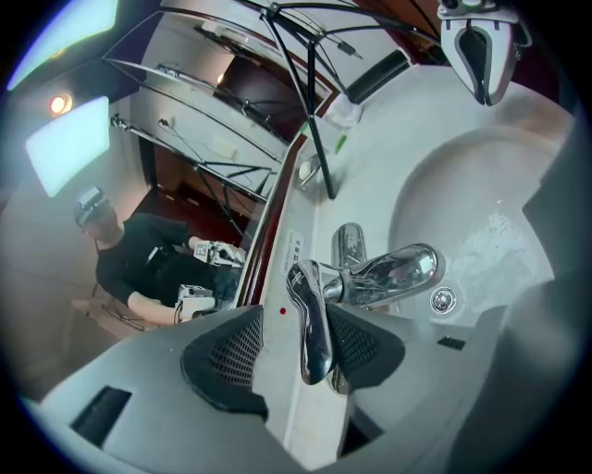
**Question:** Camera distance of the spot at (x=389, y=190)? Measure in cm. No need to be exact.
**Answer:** about 21 cm

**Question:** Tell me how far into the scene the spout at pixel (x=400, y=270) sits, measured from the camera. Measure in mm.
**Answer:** about 84 mm

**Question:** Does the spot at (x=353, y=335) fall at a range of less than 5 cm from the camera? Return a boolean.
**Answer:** false

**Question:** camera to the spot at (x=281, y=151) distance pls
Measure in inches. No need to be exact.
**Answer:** about 28 in

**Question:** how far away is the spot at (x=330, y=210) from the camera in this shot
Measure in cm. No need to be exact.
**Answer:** about 33 cm

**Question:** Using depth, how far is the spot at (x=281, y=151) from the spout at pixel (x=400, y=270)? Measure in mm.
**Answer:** about 811 mm

